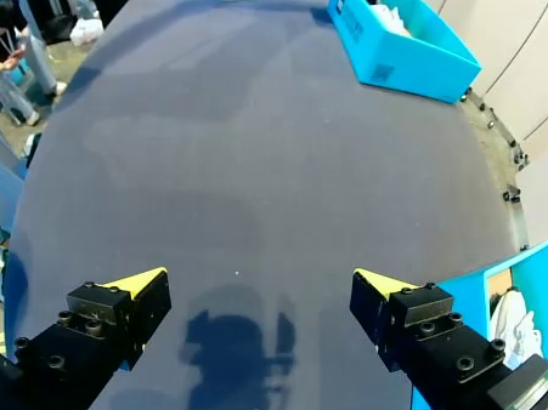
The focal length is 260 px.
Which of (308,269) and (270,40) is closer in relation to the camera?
(308,269)

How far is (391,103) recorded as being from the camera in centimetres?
46.2

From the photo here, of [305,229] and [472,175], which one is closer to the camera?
[305,229]

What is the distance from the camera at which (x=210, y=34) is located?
1.572 feet

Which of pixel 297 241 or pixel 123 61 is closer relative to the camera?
pixel 297 241

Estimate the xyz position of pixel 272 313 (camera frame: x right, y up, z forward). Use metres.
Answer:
(0.000, -0.134, 0.295)

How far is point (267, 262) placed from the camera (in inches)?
12.52

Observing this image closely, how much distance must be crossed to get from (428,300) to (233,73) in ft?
1.559

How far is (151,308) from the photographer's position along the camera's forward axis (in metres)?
0.093

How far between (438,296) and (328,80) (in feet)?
1.571

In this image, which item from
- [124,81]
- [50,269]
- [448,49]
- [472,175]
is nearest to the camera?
[50,269]

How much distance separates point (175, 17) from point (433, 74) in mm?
651

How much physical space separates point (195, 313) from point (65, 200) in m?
0.264

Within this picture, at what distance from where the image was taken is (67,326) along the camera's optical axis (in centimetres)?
5.6

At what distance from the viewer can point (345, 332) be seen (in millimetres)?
295

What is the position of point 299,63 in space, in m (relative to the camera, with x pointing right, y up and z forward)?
(0.056, 0.290, 0.469)

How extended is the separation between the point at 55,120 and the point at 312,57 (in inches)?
22.04

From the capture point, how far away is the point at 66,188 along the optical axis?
30.6 centimetres

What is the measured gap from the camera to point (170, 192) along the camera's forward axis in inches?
13.10

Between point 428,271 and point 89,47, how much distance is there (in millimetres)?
2527

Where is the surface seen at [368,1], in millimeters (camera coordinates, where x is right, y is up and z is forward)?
(261, 523, 480)

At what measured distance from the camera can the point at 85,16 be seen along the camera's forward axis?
137.7 cm

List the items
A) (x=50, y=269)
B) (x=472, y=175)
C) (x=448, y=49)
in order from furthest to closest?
(x=448, y=49), (x=472, y=175), (x=50, y=269)
